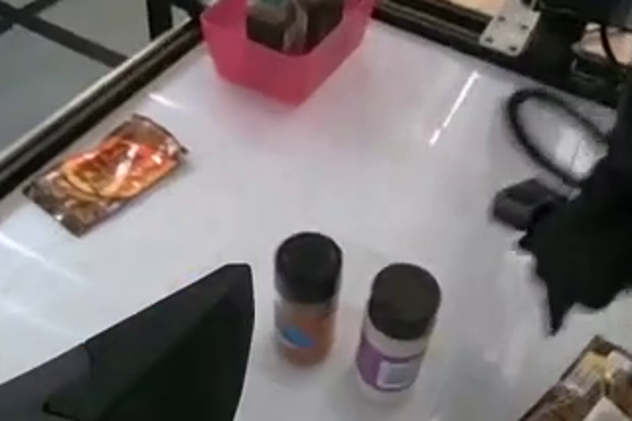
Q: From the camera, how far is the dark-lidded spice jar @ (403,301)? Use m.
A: about 0.392 m
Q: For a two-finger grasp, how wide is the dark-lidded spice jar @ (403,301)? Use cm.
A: about 4.2 cm
